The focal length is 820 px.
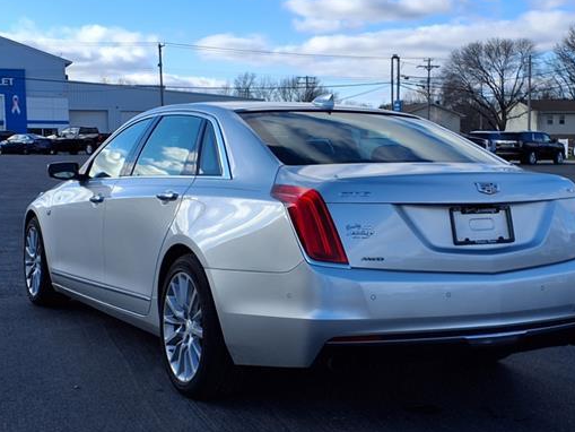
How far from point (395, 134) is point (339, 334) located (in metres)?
1.71

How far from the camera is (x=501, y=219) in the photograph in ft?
13.2

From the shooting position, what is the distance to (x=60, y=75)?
80.7 metres

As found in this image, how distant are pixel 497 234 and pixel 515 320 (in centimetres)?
42

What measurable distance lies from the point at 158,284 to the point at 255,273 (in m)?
1.10

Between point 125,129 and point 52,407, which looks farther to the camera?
point 125,129

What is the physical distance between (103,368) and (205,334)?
4.21 ft

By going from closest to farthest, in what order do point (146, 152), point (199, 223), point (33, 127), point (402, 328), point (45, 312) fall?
point (402, 328), point (199, 223), point (146, 152), point (45, 312), point (33, 127)

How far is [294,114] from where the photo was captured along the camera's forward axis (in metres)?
5.02

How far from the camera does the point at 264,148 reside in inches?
174

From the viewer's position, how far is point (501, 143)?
40801 mm

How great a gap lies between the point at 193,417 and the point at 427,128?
2.41 meters

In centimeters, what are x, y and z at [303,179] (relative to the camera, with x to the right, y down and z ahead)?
(8, -18, 401)

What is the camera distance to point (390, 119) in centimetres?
537

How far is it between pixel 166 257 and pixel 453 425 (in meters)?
1.88

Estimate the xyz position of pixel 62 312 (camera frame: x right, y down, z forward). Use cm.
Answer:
(-188, 81, 693)

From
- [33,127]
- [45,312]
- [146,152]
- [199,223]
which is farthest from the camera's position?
[33,127]

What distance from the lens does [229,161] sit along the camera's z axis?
4550mm

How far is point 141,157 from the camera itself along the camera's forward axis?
220 inches

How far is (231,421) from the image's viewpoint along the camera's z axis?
14.0 ft

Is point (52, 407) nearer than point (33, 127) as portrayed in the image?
Yes

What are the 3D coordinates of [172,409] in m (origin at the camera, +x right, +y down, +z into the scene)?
(-0.62, 1.05, 4.46)

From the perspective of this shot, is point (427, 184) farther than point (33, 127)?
No
